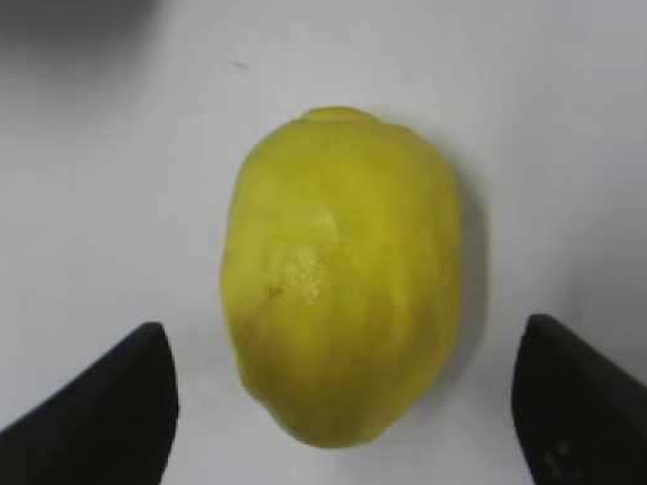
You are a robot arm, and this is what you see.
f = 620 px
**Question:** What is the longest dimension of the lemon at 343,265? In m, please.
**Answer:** 0.092 metres

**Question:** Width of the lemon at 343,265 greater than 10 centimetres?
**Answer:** No

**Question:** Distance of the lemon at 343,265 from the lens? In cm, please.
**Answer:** 13.6 centimetres

